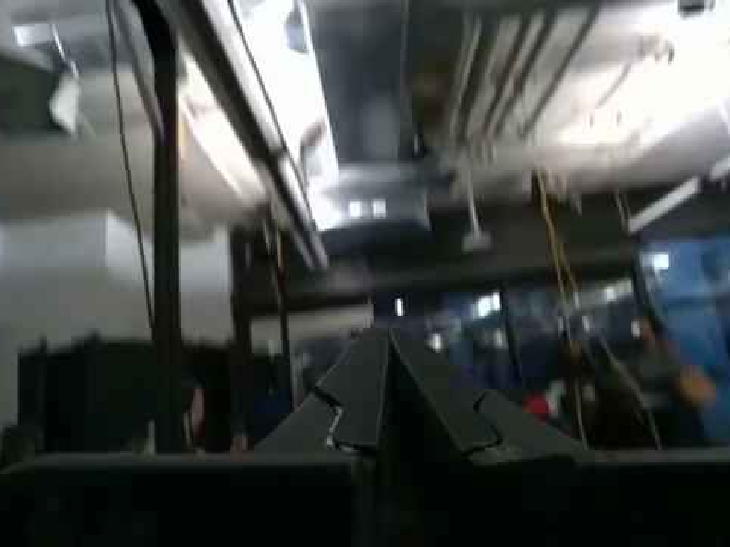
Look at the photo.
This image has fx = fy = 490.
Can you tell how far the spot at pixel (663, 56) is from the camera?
3268mm

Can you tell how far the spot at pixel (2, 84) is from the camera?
2142mm

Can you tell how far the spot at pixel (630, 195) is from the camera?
5368mm

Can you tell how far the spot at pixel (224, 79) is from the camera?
1866mm

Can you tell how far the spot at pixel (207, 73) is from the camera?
1836mm

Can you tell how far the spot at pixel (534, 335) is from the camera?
5014mm

